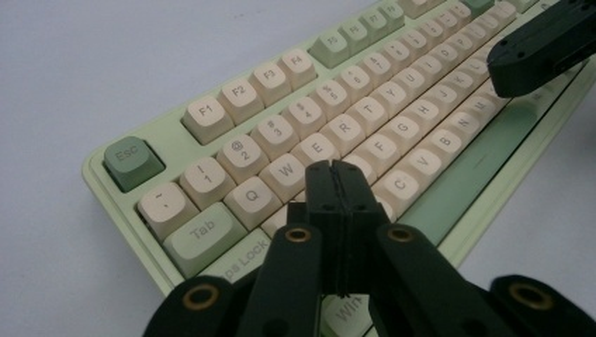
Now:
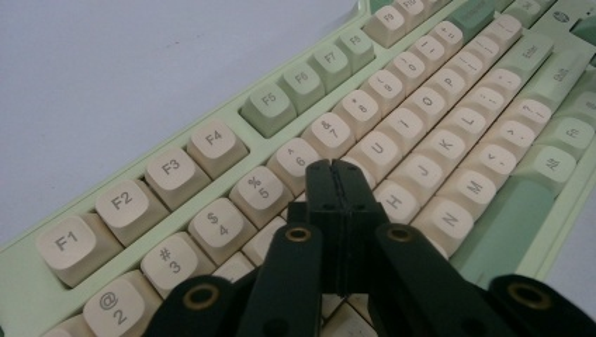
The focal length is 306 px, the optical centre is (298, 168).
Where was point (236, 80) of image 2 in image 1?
[291, 43]
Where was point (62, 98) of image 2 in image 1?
[156, 48]
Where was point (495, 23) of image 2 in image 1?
[495, 6]
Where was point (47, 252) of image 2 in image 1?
[193, 115]
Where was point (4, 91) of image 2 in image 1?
[111, 41]
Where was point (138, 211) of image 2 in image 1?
[249, 99]
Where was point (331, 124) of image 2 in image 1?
[376, 60]
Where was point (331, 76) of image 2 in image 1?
[374, 31]
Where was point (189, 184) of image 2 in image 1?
[280, 88]
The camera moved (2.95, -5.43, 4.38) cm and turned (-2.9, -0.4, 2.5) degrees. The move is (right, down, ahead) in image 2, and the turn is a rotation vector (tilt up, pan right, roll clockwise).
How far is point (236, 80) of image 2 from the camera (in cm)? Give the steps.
Same point in image 1: (291, 43)
Lens distortion: small
Without the rotation = (291, 43) rotated by (2.9, 0.4, -2.5) degrees = (287, 25)
Disparity in y = 25 - 80 = -55 px
Pixels from centre = 25 - 168 = -143 px
Depth = (focal length * move down - pixels from centre * move ahead) / disparity = (306 * (-5.43) - (-143) * 4.38) / (-55) = (-1661.58 - (-626.34)) / (-55) = -1035.24 / (-55) = 18.8 cm
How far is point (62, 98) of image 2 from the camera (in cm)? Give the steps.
Same point in image 1: (156, 48)
Lens distortion: small
Without the rotation = (156, 48) rotated by (2.9, 0.4, -2.5) degrees = (150, 37)
Disparity in x = 150 - 62 = 88 px
Pixels from centre = 150 - 298 = -148 px
Depth = (focal length * move right - pixels from centre * move ahead) / disparity = (306 * 2.95 - (-148) * 4.38) / 88 = (902.7 - (-648.24)) / 88 = 1550.94 / 88 = 17.6 cm
